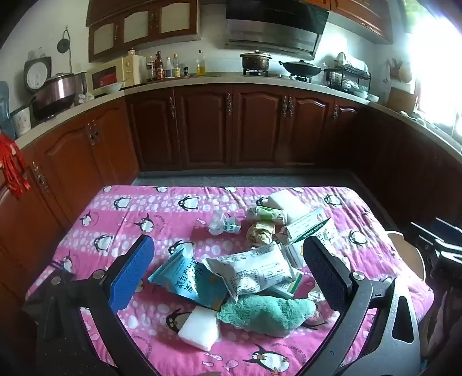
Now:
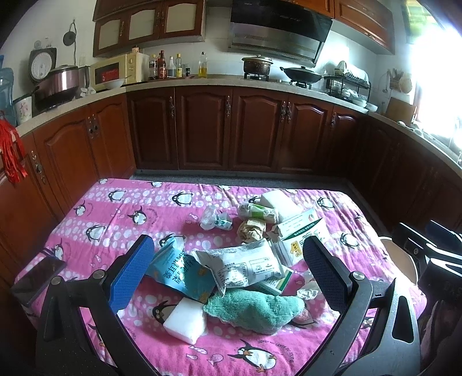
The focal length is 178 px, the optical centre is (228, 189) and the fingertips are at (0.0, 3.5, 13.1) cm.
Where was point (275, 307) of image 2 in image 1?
[287, 311]
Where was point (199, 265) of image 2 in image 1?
[210, 273]
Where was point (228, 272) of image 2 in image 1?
[240, 279]
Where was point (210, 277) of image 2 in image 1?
[222, 285]
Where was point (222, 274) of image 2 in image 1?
[234, 282]
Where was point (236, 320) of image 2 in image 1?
[249, 325]
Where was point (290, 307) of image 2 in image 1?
[301, 311]
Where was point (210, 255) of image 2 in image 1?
[221, 262]
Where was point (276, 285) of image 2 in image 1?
[287, 288]
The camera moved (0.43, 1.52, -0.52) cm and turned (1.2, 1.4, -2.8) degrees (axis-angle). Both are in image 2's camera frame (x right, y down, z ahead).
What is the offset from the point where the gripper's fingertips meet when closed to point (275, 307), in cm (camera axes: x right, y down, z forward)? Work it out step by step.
Match in image 1: (287, 311)
Lens distortion: too large to triangulate
Depth by eye ≈ 18.7 cm
Right of the camera ≈ 6.1 cm
Down from the camera ≈ 15.1 cm
From the fingertips = (right, down, depth) - fingertips = (6.1, 15.1, 18.7) - (0.0, 3.5, 13.1) = (6.1, 11.6, 5.6) cm
Is that point where the fingertips would close? no
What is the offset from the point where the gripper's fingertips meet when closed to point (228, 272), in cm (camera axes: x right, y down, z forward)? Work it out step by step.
Match in image 1: (240, 279)
Lens distortion: too large to triangulate
Depth by eye ≈ 21.4 cm
Right of the camera ≈ 0.0 cm
Down from the camera ≈ 10.7 cm
From the fingertips = (right, down, depth) - fingertips = (0.0, 10.7, 21.4) - (0.0, 3.5, 13.1) = (0.0, 7.2, 8.3) cm
Is that point where the fingertips would close? no
